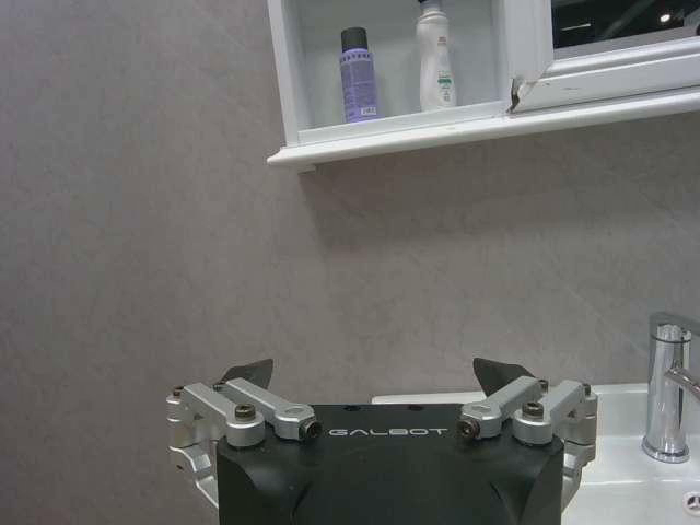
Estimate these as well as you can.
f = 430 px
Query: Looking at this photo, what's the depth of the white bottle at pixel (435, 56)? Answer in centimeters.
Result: 56.6cm
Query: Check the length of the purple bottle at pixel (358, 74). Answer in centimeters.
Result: 12.2cm
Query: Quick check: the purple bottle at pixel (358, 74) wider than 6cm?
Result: No
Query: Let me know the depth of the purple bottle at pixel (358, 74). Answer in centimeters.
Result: 56.1cm
